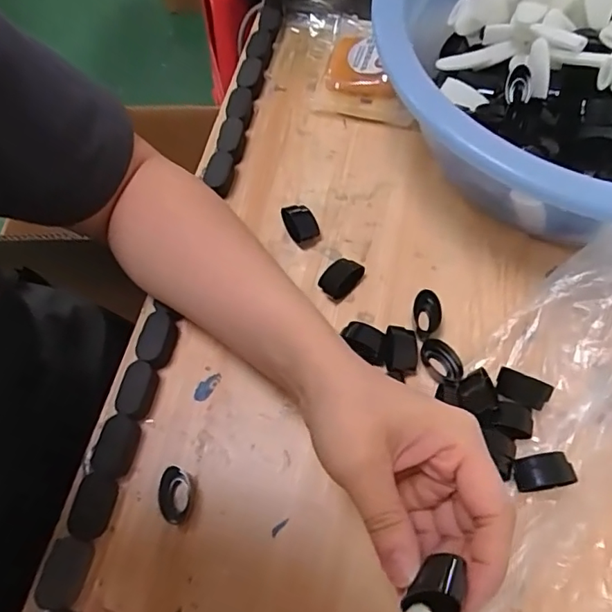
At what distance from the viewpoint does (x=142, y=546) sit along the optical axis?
12.23 inches

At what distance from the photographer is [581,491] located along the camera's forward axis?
306 millimetres

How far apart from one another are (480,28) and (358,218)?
214 mm

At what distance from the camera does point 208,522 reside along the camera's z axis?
0.315 metres

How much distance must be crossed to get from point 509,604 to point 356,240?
0.877 ft

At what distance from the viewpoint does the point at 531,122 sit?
40.3 cm

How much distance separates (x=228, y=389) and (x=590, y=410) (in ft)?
0.782

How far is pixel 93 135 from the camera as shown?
0.321 metres

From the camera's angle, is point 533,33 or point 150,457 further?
point 533,33

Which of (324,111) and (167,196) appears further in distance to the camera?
(324,111)

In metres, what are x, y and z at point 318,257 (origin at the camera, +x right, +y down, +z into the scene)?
(0.010, -0.038, 0.402)

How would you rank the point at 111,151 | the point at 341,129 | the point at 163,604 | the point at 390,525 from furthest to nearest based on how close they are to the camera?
the point at 341,129 → the point at 111,151 → the point at 163,604 → the point at 390,525

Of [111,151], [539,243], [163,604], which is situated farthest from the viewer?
[539,243]

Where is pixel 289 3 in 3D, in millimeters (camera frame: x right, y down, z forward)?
(-16, -302, 521)

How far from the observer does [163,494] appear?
30.8 cm

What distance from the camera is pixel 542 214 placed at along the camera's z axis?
35.1 centimetres

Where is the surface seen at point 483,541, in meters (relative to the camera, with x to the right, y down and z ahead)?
(0.071, 0.094, 0.200)

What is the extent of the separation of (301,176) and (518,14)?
0.747 ft

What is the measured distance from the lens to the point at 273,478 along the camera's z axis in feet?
1.075

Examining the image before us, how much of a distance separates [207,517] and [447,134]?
278 millimetres

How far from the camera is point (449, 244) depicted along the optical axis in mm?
403

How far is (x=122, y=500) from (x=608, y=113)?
46.0 centimetres

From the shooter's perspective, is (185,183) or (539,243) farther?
(539,243)
